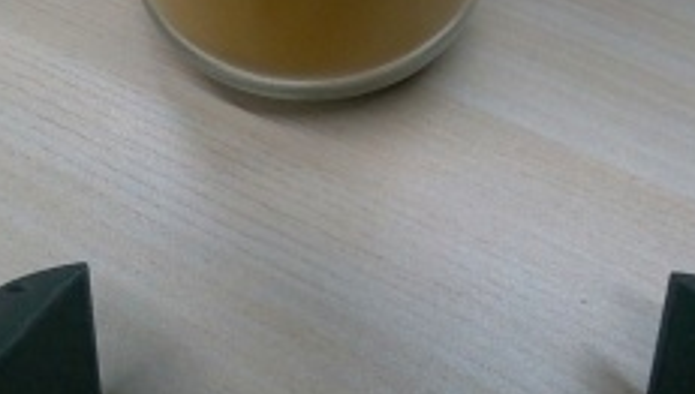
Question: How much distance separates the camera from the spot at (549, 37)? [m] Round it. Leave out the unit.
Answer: 0.15

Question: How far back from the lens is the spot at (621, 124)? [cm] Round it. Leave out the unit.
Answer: 14

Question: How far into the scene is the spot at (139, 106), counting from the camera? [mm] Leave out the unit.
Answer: 136

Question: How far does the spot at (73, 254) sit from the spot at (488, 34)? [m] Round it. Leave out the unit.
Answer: 0.10

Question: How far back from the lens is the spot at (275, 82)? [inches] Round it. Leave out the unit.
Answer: 5

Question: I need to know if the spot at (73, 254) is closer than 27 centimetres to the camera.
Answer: yes

